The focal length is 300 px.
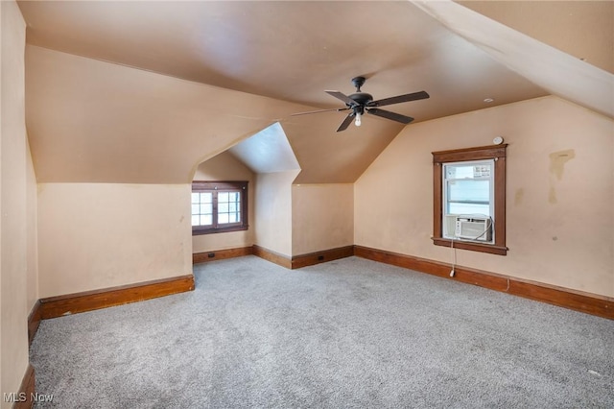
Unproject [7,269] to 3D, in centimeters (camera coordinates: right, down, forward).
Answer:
(-159, 34, 158)

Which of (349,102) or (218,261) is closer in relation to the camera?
(349,102)

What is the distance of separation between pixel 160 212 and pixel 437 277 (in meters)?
4.37

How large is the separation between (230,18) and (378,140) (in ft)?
12.6

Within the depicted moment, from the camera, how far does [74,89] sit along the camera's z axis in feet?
8.86

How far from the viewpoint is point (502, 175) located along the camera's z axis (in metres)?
4.14

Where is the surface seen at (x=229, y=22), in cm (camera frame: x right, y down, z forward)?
(-52, -122, 199)

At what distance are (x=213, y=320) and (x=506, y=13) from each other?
354 cm

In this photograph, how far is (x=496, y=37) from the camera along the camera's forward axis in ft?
5.56

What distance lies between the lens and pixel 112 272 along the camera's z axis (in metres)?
3.80

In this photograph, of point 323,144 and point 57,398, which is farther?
point 323,144

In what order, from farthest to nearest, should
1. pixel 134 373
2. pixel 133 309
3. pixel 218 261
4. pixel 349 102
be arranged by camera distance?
1. pixel 218 261
2. pixel 133 309
3. pixel 349 102
4. pixel 134 373

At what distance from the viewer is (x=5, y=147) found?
60.5 inches

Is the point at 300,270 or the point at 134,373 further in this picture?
the point at 300,270

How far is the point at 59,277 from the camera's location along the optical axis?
3.51 meters

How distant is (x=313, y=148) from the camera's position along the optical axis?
189 inches

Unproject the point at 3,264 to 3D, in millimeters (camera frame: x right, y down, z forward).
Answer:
(-1546, 305, 1510)

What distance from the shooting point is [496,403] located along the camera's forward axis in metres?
2.04

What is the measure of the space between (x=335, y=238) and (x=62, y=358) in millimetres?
4472

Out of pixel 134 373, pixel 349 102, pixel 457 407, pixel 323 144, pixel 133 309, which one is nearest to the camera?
pixel 457 407

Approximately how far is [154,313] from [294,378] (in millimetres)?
2098

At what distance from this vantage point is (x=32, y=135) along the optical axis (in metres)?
2.95

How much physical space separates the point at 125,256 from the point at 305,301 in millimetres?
2432
